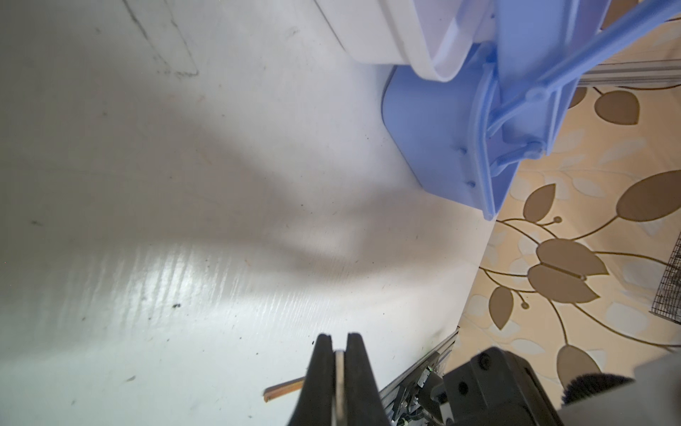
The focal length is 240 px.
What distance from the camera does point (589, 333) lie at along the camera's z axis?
0.575m

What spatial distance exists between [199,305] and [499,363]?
15.3cm

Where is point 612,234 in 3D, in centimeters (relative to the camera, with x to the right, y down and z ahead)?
(65.6, 4.8, 57.0)

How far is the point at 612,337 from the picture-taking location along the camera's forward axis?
0.552 m

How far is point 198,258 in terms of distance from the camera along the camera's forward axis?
11.0 cm

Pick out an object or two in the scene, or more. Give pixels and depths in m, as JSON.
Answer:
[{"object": "held hex key", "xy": [338, 373], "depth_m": 0.075}]

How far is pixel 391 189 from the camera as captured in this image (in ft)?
0.706

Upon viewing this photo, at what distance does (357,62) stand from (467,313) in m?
0.788

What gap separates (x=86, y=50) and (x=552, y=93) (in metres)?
0.174

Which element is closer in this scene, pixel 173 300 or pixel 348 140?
pixel 173 300

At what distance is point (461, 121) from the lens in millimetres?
130

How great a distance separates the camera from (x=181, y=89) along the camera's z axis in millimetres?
88

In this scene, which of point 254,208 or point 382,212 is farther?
point 382,212

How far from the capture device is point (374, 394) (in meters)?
0.064

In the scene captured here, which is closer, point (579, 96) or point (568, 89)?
point (568, 89)

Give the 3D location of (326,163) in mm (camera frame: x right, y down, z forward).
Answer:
(-8, -29, 149)

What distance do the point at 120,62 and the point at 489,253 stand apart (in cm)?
83.5

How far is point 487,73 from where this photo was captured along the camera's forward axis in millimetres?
116
